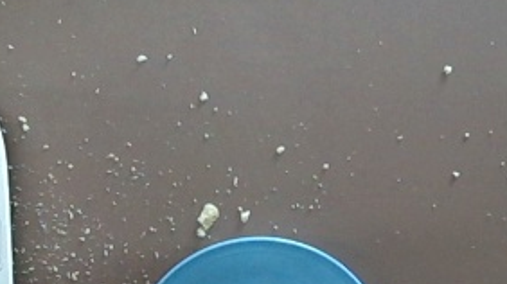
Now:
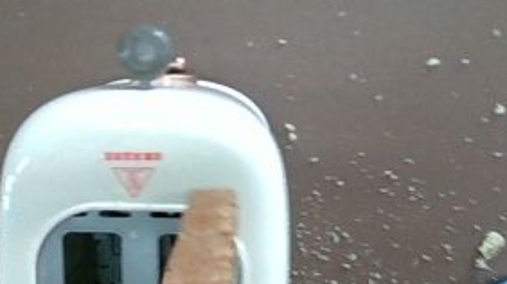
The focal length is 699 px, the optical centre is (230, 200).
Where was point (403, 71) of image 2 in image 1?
[117, 67]
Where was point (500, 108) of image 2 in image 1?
[204, 95]
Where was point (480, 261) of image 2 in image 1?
[200, 230]
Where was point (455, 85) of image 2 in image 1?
[163, 77]
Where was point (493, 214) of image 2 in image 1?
[208, 188]
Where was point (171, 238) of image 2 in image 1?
out of view
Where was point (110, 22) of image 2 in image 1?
out of view
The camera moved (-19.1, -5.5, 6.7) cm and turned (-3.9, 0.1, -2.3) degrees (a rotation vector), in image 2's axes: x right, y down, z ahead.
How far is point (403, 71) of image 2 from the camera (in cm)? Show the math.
In image 1: (117, 67)
Lens distortion: small
With the camera's turn undone = (117, 67) rotated by (3.9, -0.1, 2.3) degrees = (120, 12)
Parallax in x = 120 − 403 = -283 px
Pixels from centre = 120 − 230 = -110 px
Depth = (focal length × move right − pixels from centre × move ahead) / parallax = (699 × (-19.1) − (-110) × 6.7) / (-283) = (-13350.9 − (-737)) / (-283) = -12613.9 / (-283) = 44.6 cm
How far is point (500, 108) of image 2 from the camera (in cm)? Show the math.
In image 1: (204, 95)
Lens distortion: small
With the camera's turn undone = (204, 95) rotated by (3.9, -0.1, 2.3) degrees = (208, 45)
Parallax in x = 208 − 500 = -292 px
Pixels from centre = 208 − 230 = -22 px
Depth = (focal length × move right − pixels from centre × move ahead) / parallax = (699 × (-19.1) − (-22) × 6.7) / (-292) = (-13350.9 − (-147.4)) / (-292) = -13203.5 / (-292) = 45.2 cm
